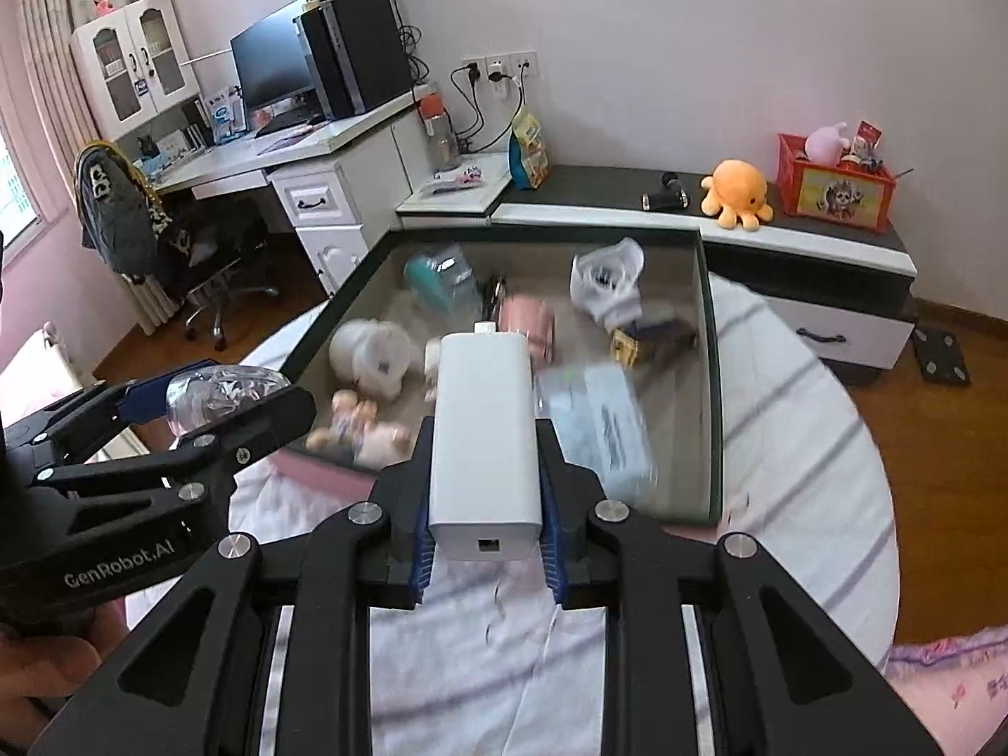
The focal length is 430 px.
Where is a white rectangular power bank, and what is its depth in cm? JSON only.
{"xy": [486, 506], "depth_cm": 8.2}
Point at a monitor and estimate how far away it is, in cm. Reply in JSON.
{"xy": [271, 62], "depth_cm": 127.0}
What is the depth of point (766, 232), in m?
0.862
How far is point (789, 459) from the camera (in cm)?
20.4
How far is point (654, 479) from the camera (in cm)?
19.3
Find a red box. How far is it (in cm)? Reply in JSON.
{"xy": [837, 195], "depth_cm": 79.3}
